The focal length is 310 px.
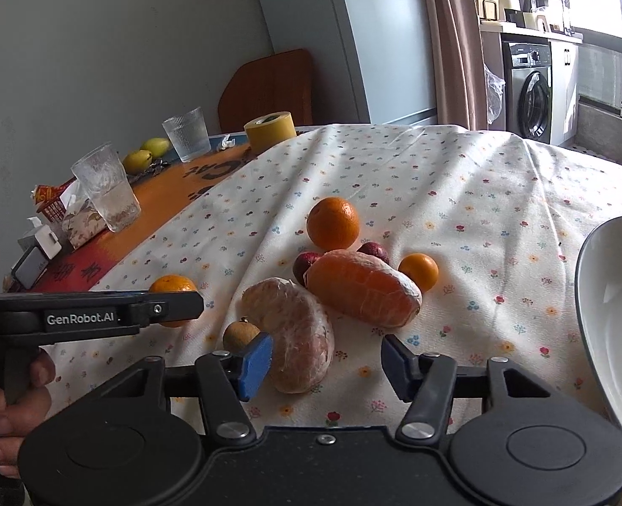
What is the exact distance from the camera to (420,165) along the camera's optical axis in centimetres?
33.0

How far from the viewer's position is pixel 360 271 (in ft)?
0.582

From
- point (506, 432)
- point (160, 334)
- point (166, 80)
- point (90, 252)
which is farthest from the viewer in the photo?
point (166, 80)

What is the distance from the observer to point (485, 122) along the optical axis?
104.0 centimetres

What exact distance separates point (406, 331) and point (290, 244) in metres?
0.128

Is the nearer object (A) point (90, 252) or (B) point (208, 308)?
(B) point (208, 308)

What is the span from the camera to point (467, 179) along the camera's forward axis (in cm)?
28.5

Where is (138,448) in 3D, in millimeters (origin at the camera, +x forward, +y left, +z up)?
(45, 34, -37)

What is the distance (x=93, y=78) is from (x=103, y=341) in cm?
113.9

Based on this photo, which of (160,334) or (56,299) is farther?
(160,334)

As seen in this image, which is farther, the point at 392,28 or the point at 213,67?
the point at 213,67

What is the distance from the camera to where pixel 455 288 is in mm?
184

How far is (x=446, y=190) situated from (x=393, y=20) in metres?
0.856

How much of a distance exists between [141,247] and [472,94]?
1173mm

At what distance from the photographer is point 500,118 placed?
1.207 m

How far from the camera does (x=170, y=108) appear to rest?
3.474 ft

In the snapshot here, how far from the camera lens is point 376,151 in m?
0.385

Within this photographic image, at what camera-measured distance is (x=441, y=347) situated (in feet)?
0.524

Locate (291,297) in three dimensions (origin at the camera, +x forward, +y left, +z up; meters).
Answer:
(0.190, 0.012, -0.027)

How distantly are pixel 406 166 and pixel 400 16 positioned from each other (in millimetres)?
820

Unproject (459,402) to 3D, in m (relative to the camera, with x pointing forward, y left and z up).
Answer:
(0.129, -0.072, -0.072)

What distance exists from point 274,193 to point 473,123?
1.041m

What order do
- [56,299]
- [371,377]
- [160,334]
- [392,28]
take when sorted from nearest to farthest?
[56,299]
[371,377]
[160,334]
[392,28]
